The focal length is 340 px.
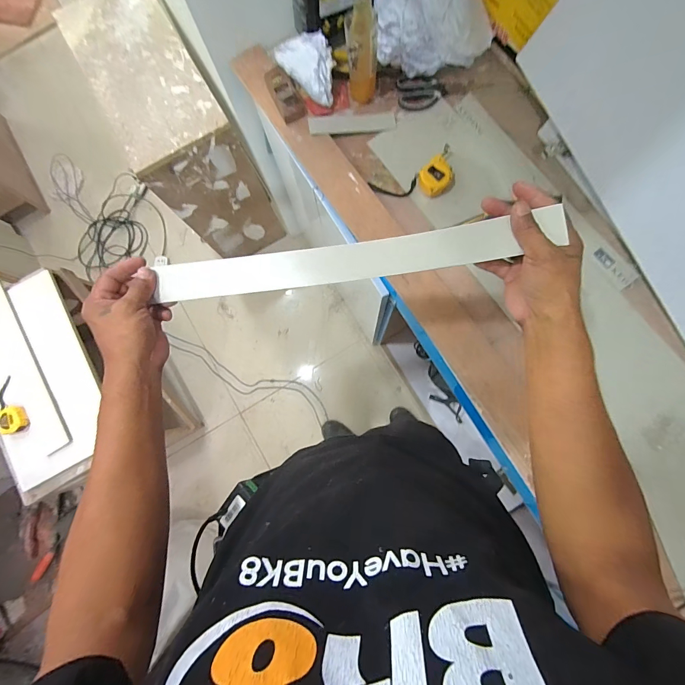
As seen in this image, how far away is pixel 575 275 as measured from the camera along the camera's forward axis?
343 millimetres

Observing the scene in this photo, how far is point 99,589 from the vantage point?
1.019ft

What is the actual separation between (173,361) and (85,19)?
3.650 feet

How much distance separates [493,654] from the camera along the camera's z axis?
0.17 metres

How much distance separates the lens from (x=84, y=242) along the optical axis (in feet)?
5.23

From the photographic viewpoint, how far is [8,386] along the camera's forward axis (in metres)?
0.98

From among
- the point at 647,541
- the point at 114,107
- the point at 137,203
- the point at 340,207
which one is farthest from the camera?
the point at 137,203

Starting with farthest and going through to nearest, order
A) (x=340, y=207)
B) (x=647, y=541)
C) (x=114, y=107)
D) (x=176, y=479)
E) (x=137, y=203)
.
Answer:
(x=137, y=203) → (x=176, y=479) → (x=114, y=107) → (x=340, y=207) → (x=647, y=541)

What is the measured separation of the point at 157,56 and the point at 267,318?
0.91 m

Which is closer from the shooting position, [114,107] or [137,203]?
[114,107]

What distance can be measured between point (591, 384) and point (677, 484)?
47.5 cm

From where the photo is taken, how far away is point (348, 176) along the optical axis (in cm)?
68.9

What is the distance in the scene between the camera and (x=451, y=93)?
2.361ft

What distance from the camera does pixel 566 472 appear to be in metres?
0.33

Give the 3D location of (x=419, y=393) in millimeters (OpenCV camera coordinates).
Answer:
(301, 199, 1346)

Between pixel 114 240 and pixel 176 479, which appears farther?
pixel 114 240

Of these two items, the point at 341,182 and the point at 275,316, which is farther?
the point at 275,316

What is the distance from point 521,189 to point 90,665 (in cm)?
54.3

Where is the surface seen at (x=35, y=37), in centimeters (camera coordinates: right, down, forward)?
(-164.5, -163.3, 183.8)

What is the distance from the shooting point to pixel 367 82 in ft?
2.21

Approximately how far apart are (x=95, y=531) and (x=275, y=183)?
1088 millimetres

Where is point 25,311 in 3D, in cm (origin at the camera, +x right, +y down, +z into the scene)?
(-88.6, -8.7, 96.0)

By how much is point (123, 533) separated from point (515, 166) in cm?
84.1
